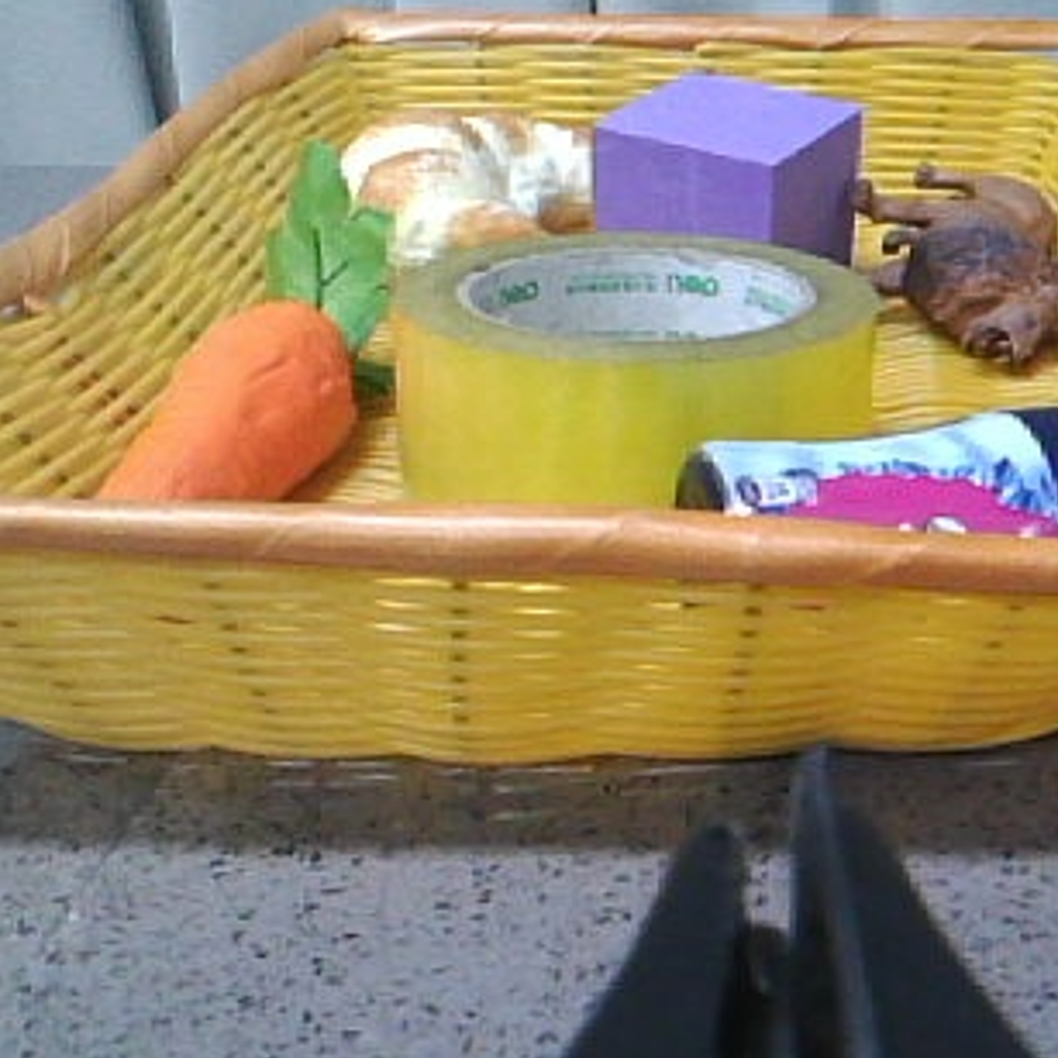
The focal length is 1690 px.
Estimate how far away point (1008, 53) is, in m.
0.587
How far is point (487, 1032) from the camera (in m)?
0.246
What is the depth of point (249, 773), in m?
0.308
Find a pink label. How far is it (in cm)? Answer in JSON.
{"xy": [921, 494], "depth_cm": 29.6}
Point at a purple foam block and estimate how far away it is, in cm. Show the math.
Location: (725, 163)
Opposite edges: (593, 141), (855, 180)
Apparent size = √((855 − 593)² + (180 − 141)²) = 265 px
True size ≈ 7.9 cm
Depth = focal length × true size ÷ apparent size = 1690 × 7.9 ÷ 265 = 50.4 cm
